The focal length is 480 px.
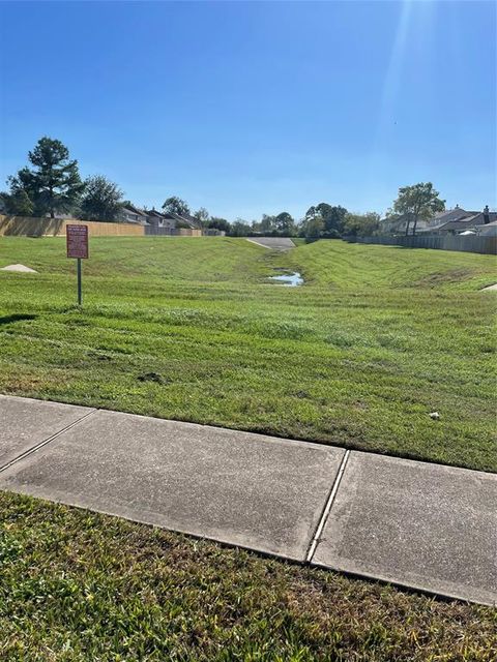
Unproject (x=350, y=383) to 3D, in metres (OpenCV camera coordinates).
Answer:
(1.06, 0.54, 4.96)

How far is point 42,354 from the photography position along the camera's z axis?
5.78m

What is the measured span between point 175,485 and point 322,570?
3.40 ft

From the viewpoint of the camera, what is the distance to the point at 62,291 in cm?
1074

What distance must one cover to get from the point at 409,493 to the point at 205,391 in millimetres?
2225

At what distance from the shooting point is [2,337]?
6477 millimetres

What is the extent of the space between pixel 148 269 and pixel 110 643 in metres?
25.3

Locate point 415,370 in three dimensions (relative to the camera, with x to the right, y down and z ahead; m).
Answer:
(1.93, 0.46, 5.54)

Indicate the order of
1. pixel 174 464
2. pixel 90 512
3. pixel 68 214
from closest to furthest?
pixel 90 512 → pixel 174 464 → pixel 68 214

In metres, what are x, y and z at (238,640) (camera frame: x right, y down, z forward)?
(-0.04, 1.22, 1.88)

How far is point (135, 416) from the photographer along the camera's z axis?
3939 millimetres

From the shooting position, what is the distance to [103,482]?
2.94m

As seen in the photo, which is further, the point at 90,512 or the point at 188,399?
the point at 188,399

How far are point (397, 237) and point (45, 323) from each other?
68.8 metres

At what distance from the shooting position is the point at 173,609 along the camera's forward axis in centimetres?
201

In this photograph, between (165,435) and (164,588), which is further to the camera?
(165,435)

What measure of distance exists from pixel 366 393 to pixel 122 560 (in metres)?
2.98

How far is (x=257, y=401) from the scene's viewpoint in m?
4.28

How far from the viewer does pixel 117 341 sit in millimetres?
6398

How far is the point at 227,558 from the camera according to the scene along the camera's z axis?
7.60 feet

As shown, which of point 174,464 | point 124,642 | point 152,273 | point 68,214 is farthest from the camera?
point 68,214

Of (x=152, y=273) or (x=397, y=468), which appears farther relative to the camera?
(x=152, y=273)

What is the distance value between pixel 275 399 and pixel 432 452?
56.6 inches
